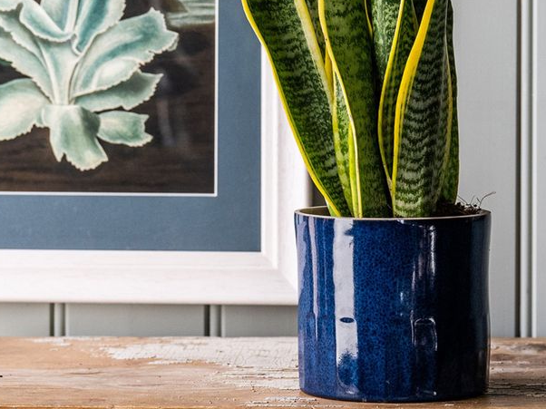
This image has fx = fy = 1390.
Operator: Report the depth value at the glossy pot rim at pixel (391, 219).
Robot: About 1.040 m
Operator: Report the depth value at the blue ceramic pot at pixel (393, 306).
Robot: About 1.037 m
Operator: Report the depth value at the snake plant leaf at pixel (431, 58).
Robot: About 1.041 m
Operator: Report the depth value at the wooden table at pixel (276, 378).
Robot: About 1.124 m
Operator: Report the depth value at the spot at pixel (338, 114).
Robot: About 1.071 m
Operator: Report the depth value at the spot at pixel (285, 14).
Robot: About 1.069 m
